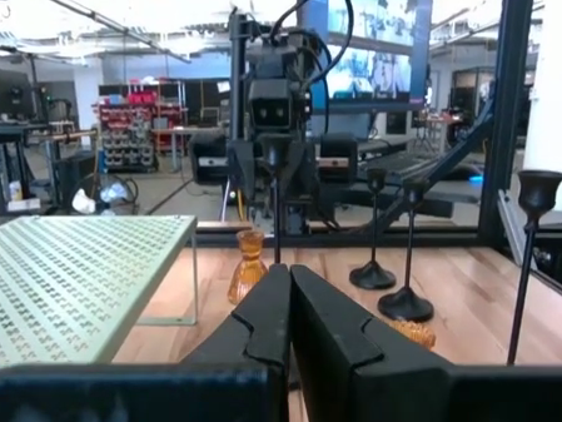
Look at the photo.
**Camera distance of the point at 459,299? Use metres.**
Close to 0.46 m.

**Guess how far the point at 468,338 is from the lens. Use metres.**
The depth is 0.39 m.

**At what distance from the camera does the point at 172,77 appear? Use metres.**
4.23 m or so.

